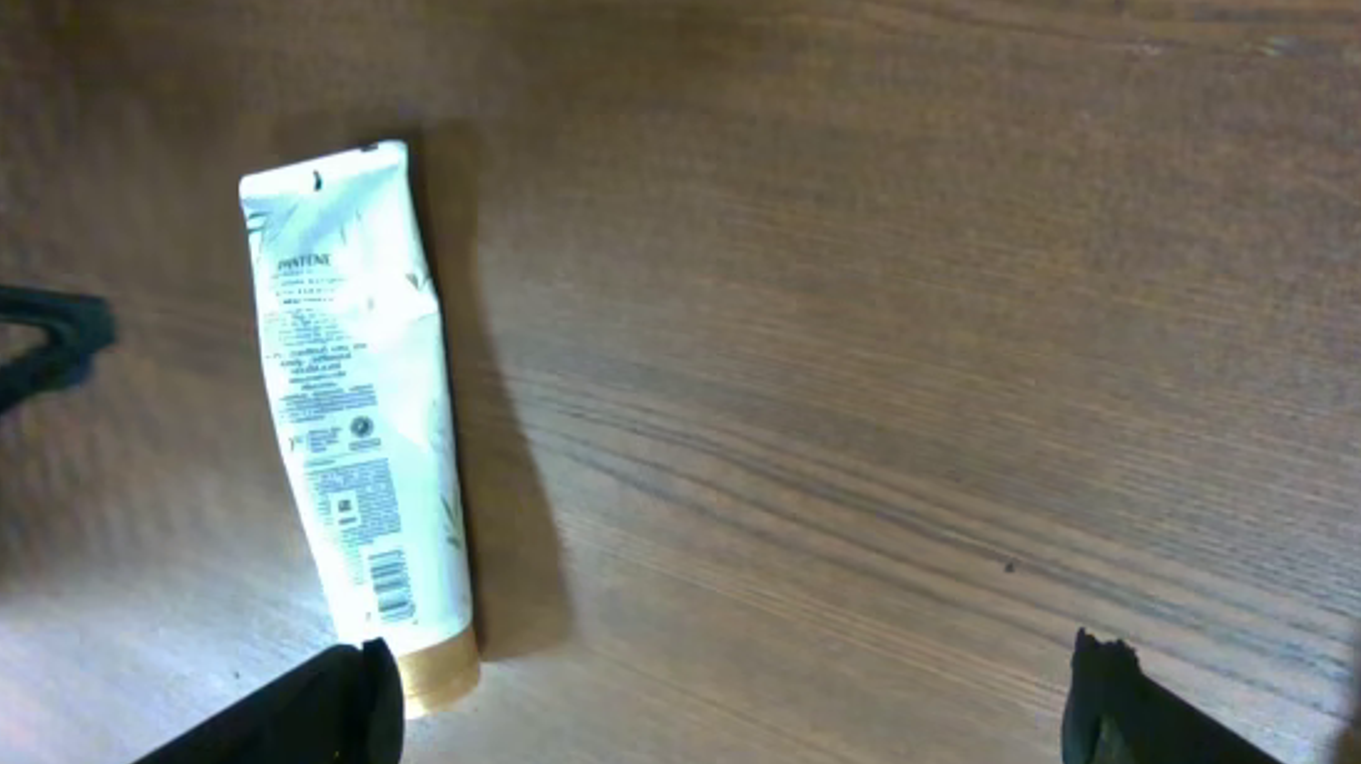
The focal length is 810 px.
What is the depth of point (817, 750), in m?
0.282
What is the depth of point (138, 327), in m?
0.397
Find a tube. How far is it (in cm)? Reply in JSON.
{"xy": [349, 304], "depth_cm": 30.7}
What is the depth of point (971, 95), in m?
0.232
